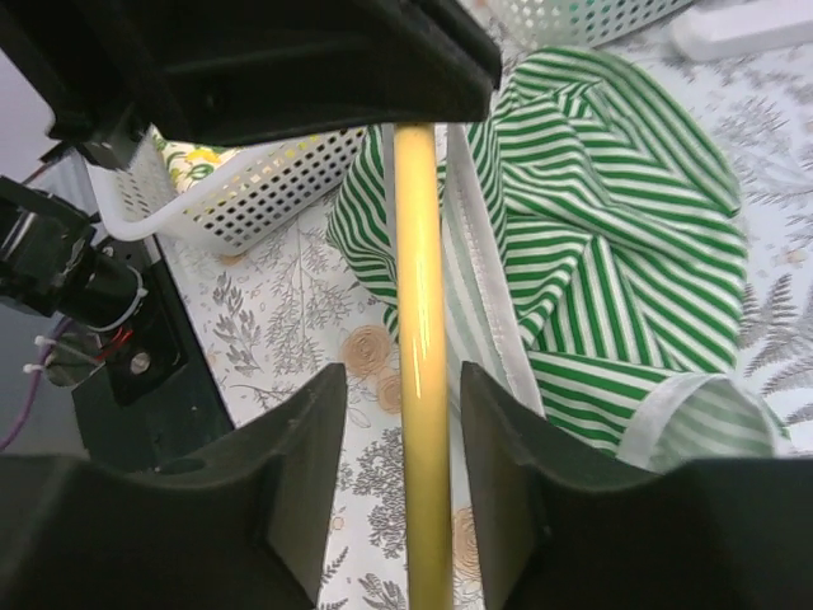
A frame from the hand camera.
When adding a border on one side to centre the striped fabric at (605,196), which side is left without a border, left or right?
left
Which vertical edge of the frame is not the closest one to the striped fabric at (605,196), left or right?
left
